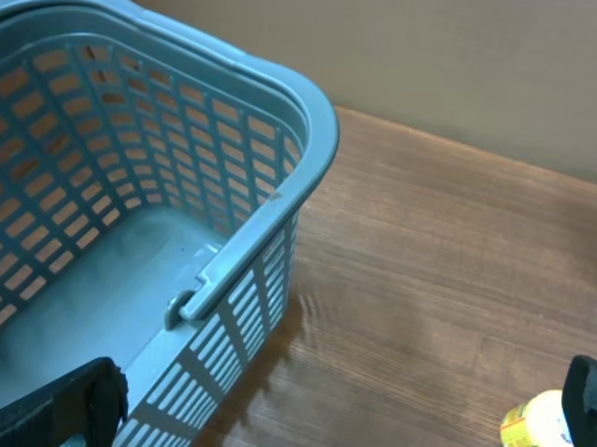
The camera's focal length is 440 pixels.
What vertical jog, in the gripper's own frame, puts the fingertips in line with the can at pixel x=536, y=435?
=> down 252 mm
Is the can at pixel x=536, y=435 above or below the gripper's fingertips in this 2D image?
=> below
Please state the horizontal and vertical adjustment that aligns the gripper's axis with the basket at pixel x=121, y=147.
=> left 230 mm; down 55 mm
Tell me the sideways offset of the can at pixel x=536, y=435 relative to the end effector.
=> right 164 mm
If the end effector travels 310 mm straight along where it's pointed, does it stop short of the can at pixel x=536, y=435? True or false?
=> false
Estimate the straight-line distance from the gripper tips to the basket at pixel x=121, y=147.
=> about 439 mm
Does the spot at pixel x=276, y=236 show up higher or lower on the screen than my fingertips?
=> higher
